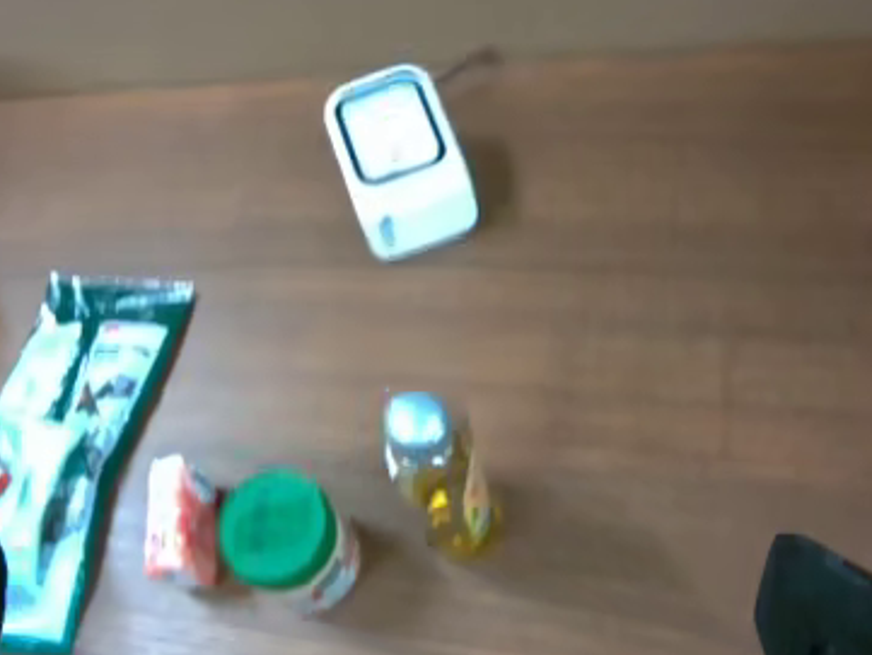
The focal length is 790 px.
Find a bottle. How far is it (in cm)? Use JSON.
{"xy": [428, 443], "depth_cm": 37.5}
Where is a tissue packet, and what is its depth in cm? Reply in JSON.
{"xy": [85, 380], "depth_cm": 61.4}
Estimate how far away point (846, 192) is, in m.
0.573
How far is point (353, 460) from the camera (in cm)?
54.4
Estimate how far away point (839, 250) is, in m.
0.549
